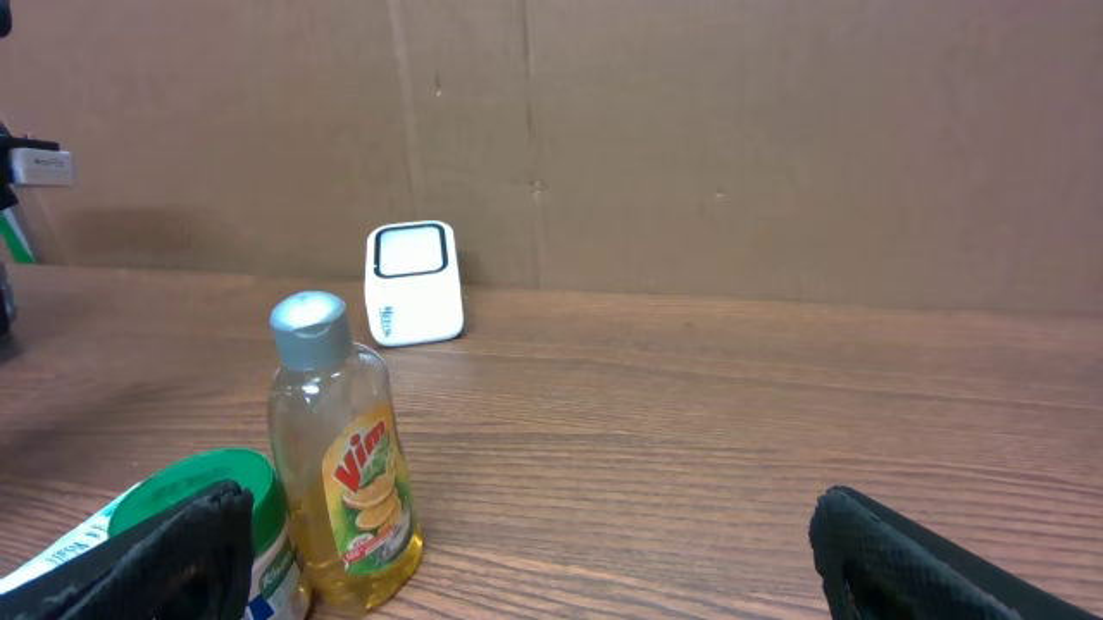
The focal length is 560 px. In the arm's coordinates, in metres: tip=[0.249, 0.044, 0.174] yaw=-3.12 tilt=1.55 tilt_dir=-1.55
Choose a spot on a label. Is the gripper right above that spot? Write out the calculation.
Label: pixel (366, 479)
Going straight down, the gripper lands: below the image
Offset right in the image ~ -0.089 m
Offset up in the image ~ 0.129 m
Image right, in the arm's axes = (cos(yaw), sin(yaw)) = (cos(-3.12), sin(-3.12)) = (-1.000, -0.022)
Image up, in the arm's axes = (-sin(yaw), cos(yaw)) = (0.022, -1.000)
Move = offset right * image right + offset up * image up = -0.089 * (-1.000, -0.022) + 0.129 * (0.022, -1.000) = (0.092, -0.127) m
Target = tip + move = (0.249, 0.044) + (0.092, -0.127) = (0.341, -0.083) m
Length of the move = sqrt(0.092**2 + (-0.127)**2) = 0.157 m
Lined up (within 0.02 m)? 0.157 >= 0.02, so no
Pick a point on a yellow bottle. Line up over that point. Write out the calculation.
Yellow bottle: pixel (338, 458)
Going straight down, the gripper lands: below the image
Offset right in the image ~ -0.096 m
Offset up in the image ~ 0.124 m
Image right, in the arm's axes = (cos(yaw), sin(yaw)) = (cos(-3.12), sin(-3.12)) = (-1.000, -0.022)
Image up, in the arm's axes = (-sin(yaw), cos(yaw)) = (0.022, -1.000)
Move = offset right * image right + offset up * image up = -0.096 * (-1.000, -0.022) + 0.124 * (0.022, -1.000) = (0.099, -0.122) m
Target = tip + move = (0.249, 0.044) + (0.099, -0.122) = (0.348, -0.078) m
Length of the move = sqrt(0.099**2 + (-0.122)**2) = 0.157 m
Already lined up (within 0.02 m)? 0.157 >= 0.02, so no
